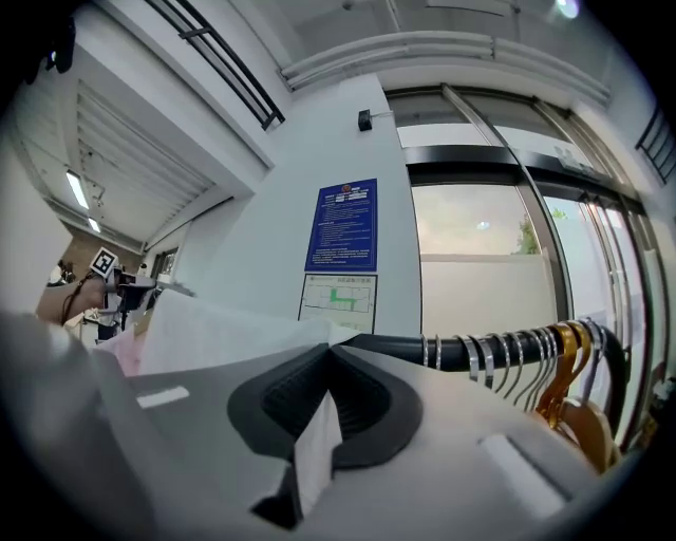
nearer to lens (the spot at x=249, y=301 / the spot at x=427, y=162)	The spot at x=249, y=301.
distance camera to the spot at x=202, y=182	50 inches.
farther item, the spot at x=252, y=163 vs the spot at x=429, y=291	The spot at x=252, y=163.
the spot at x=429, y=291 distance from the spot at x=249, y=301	36 inches.
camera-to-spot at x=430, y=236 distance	33 inches.
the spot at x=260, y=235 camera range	34 inches.
